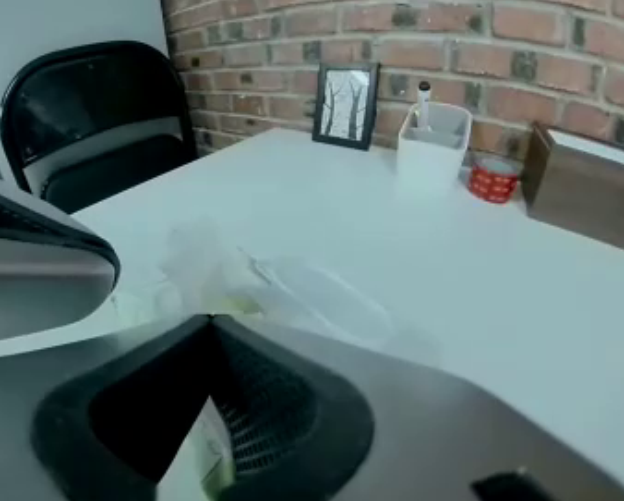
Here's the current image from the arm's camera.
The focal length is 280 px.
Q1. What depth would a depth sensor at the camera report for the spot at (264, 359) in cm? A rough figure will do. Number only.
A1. 9

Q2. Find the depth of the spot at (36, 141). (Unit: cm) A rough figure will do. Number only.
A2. 33

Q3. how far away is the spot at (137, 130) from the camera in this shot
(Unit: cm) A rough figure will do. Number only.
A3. 52

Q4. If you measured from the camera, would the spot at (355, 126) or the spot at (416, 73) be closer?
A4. spot at (416, 73)

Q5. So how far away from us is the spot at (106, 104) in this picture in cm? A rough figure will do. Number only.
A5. 42

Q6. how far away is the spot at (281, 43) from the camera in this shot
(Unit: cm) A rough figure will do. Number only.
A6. 47

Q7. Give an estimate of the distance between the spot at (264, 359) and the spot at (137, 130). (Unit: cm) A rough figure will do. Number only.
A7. 65

